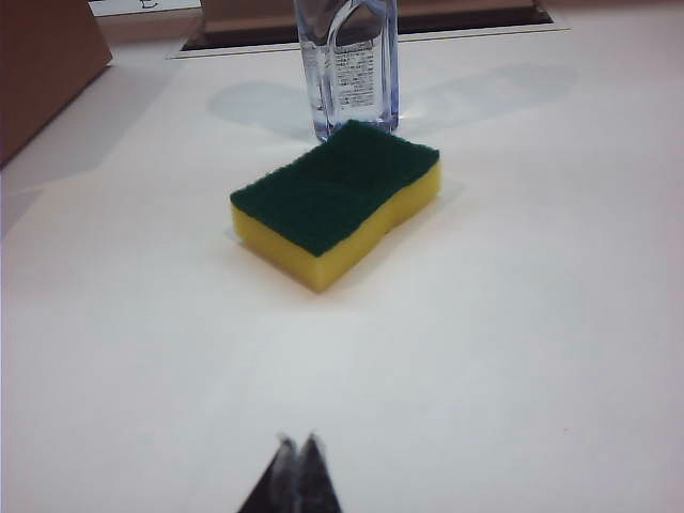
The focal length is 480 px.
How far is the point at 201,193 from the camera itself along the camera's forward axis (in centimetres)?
31.9

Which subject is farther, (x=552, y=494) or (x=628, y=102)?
(x=628, y=102)

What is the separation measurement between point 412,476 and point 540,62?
1.189 ft

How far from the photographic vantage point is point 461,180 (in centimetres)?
30.3

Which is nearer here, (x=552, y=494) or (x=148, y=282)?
(x=552, y=494)

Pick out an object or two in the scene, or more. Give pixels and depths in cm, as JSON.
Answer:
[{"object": "sponge", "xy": [337, 200], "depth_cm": 25.7}, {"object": "bottle", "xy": [347, 64], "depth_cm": 30.3}]

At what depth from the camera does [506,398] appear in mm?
196

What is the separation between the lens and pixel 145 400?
211 millimetres

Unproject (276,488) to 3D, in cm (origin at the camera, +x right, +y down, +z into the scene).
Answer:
(-1.2, 3.9, 8.1)

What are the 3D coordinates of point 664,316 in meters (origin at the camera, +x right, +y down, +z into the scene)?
(0.140, 0.027, 0.217)

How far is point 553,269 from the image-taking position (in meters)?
0.243

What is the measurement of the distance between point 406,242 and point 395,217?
1.5 centimetres

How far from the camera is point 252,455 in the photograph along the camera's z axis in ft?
0.618

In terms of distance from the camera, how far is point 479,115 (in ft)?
1.174

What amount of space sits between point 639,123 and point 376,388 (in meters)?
0.266

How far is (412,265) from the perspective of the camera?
25.4 cm

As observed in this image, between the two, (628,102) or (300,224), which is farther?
(628,102)

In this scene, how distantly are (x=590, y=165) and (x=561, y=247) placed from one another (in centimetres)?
8.0
